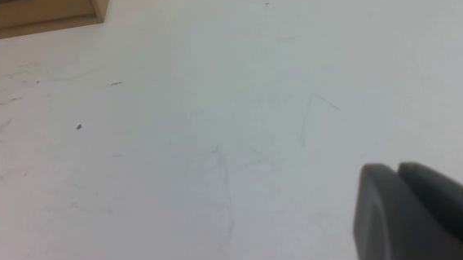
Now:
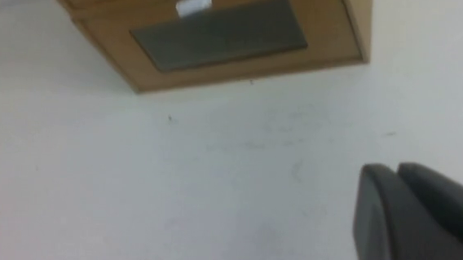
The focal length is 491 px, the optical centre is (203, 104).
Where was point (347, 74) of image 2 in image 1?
[83, 36]
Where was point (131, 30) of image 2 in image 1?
out of view
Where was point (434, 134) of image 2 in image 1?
[162, 84]
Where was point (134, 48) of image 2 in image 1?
out of view
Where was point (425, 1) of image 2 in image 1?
out of view
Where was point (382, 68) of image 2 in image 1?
[120, 30]
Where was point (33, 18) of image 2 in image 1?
out of view
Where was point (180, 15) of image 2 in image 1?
out of view
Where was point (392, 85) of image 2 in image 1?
[127, 44]
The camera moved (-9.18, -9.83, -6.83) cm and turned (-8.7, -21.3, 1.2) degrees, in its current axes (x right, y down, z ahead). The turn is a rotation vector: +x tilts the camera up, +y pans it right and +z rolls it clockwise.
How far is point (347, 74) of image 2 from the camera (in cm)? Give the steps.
In image 1: (83, 36)
Lens distortion: small
With the camera's turn undone = (83, 36) rotated by (8.7, 21.3, -1.2) degrees = (265, -40)
Shift in y = -40 - 74 = -114 px
Pixels from centre = -40 - 104 = -144 px
Depth = (focal length * move down - pixels from centre * move ahead) / shift = (491 * (-9.83) - (-144) * (-6.83)) / (-114) = (-4826.53 - 983.52) / (-114) = -5810.05 / (-114) = 51.0 cm
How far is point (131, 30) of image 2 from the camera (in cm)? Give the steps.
In image 1: out of view, so can't triangulate
Estimated depth: about 52.9 cm
